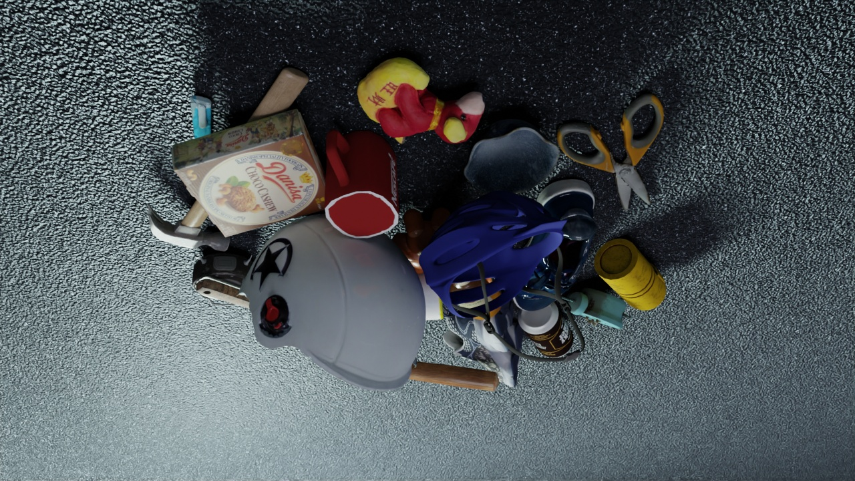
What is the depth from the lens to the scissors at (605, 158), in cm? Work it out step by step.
Edges: (648, 93), (649, 205)
Physical size parallel to the image plane ≈ 14.5 cm
Size in the image = √((649 − 648)² + (205 − 93)²) = 112 px
Focal length ≈ 610 px
Depth = focal length × physical size ÷ size in the image = 610 × 14.5 ÷ 112 = 79.0 cm
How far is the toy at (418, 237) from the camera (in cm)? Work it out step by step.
Edges: (445, 208), (416, 272)
Physical size parallel to the image plane ≈ 10.1 cm
Size in the image = √((445 − 416)² + (272 − 208)²) = 70 px
Depth = focal length × physical size ÷ size in the image = 610 × 10.1 ÷ 70 = 88.0 cm
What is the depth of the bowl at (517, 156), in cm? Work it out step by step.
Edges: (469, 156), (558, 156)
Physical size parallel to the image plane ≈ 10.7 cm
Size in the image = 558 − 469 = 89 px
Depth = focal length × physical size ÷ size in the image = 610 × 10.7 ÷ 89 = 73.3 cm
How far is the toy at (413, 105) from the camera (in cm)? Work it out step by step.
Edges: (360, 80), (473, 133)
Physical size parallel to the image plane ≈ 13.7 cm
Size in the image = √((473 − 360)² + (133 − 80)²) = 125 px
Depth = focal length × physical size ÷ size in the image = 610 × 13.7 ÷ 125 = 66.9 cm
